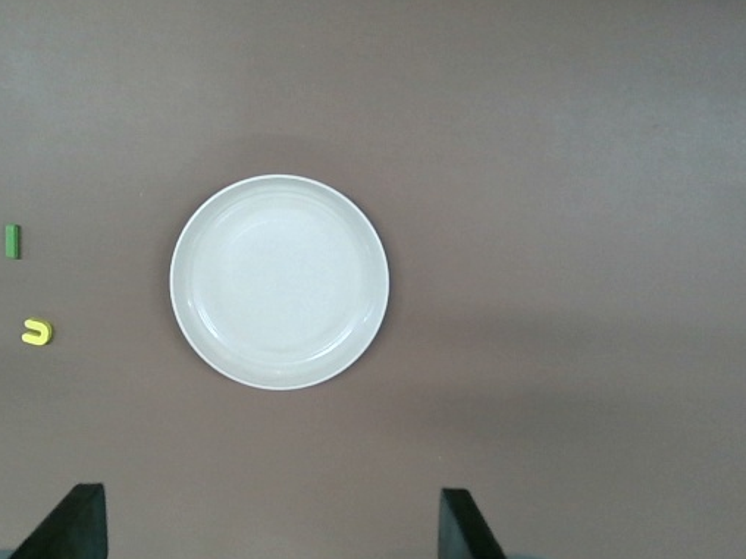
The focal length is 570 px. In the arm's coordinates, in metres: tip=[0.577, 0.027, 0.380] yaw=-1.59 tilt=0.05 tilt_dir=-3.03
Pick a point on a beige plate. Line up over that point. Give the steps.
Beige plate: at (281, 279)
Spot straight below the gripper: (297, 292)
Gap right in the image ≈ -0.015 m
Gap up in the image ≈ 0.012 m
Image right, in the arm's axes = (cos(yaw), sin(yaw)) = (cos(-1.59), sin(-1.59)) = (-0.019, -1.000)
Image up, in the arm's axes = (-sin(yaw), cos(yaw)) = (1.000, -0.019)
Move = gap right · image right + gap up · image up = -0.015 · (-0.019, -1.000) + 0.012 · (1.000, -0.019) = (0.012, 0.015) m
Goal = tip + move = (0.577, 0.027) + (0.012, 0.015) = (0.589, 0.042) m
Distance to move = √(0.012² + 0.015²) = 0.019 m
Lined up to begin with (within 0.02 m)? 0.019 < 0.02, so yes
